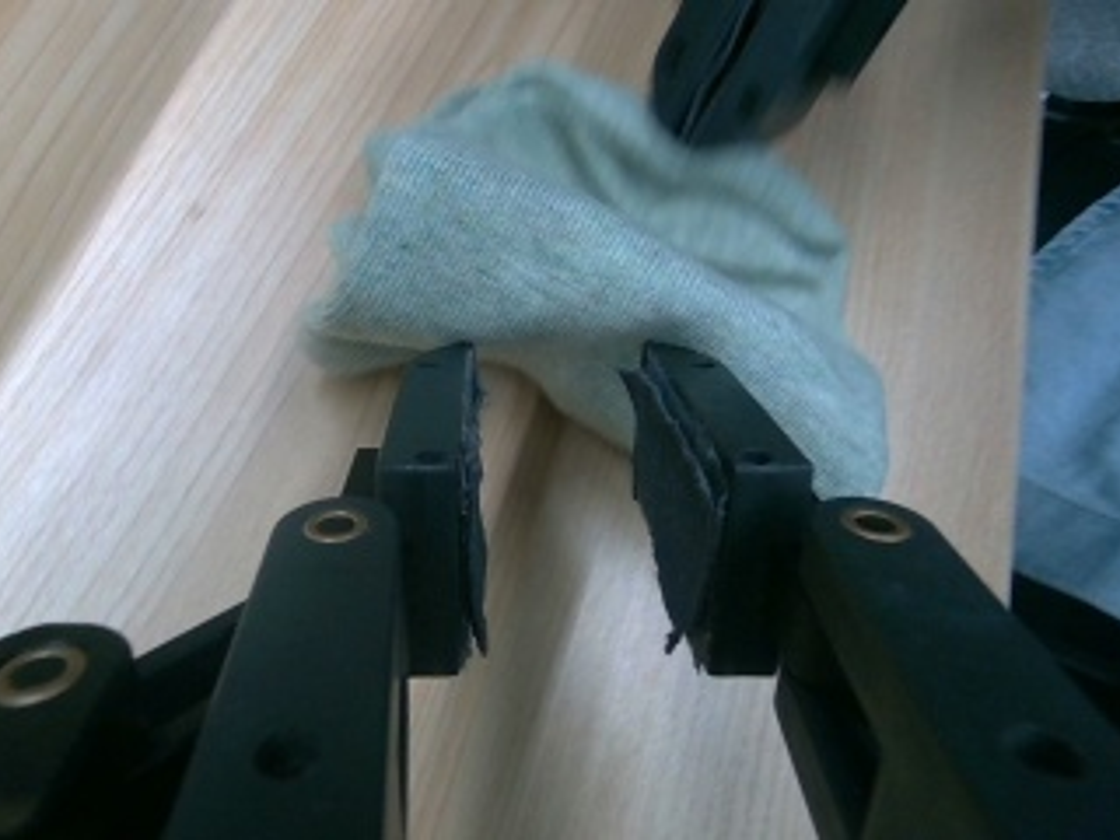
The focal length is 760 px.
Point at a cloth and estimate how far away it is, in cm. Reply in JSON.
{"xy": [558, 239], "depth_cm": 9.9}
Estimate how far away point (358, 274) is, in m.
0.102
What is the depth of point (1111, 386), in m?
0.223
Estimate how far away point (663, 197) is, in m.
0.128
